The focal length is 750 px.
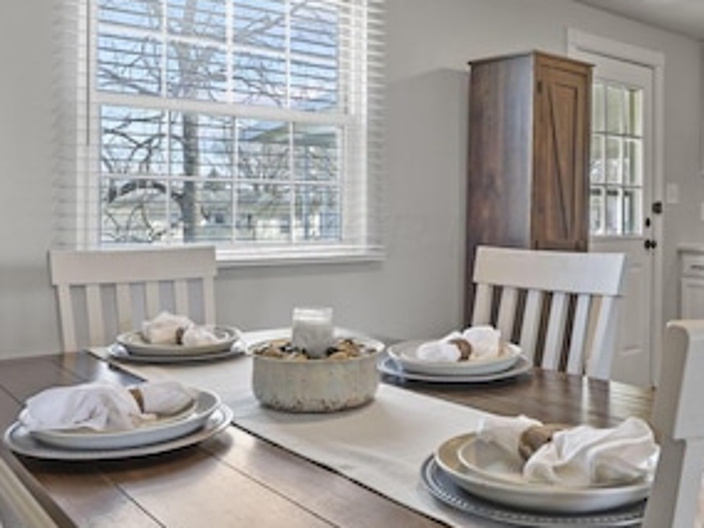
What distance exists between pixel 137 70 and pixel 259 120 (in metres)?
0.49

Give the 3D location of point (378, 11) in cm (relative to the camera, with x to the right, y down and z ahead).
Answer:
(12, -111, 325)

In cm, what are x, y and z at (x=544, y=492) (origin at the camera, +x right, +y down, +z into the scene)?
(22, 26, 86)

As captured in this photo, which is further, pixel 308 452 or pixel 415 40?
pixel 415 40

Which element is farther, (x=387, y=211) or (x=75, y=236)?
(x=387, y=211)

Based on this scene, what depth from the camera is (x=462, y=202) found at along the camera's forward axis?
3598 mm

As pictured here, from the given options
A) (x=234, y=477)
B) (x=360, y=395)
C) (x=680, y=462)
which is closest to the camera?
(x=680, y=462)

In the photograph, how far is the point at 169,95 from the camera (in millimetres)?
2785

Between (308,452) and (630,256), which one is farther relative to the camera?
(630,256)

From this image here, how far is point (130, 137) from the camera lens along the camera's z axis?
2.72 metres

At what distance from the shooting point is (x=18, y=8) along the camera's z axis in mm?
2465

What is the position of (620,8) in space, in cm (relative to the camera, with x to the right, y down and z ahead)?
(159, -150, 426)

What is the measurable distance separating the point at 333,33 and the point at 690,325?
285 cm

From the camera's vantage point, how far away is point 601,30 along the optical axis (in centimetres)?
428

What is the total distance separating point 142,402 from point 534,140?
2.49m

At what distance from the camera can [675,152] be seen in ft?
15.7

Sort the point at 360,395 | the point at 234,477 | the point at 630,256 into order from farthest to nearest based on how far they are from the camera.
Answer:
1. the point at 630,256
2. the point at 360,395
3. the point at 234,477

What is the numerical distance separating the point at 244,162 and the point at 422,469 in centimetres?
213

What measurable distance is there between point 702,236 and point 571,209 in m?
2.06

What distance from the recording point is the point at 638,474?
0.88 metres

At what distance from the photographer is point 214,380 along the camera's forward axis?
163cm

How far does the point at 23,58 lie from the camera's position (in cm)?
248

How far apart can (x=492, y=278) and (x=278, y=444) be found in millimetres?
1108
